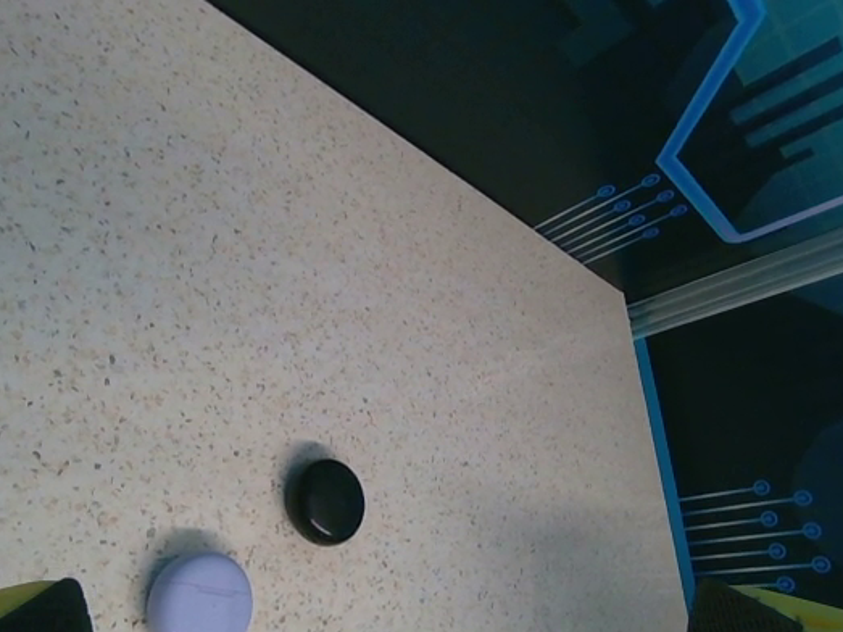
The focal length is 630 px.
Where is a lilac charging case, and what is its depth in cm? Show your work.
Pixel: (199, 600)
Endpoints: (147, 608), (252, 608)
Size in the image = 252 - 147 = 105 px
Physical size: about 4.8 cm
Distance = focal length * physical size / size in the image = 630 * 4.8 / 105 = 28.8 cm
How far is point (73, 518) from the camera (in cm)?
26.7
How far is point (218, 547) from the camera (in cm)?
31.2
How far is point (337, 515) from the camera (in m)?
0.350
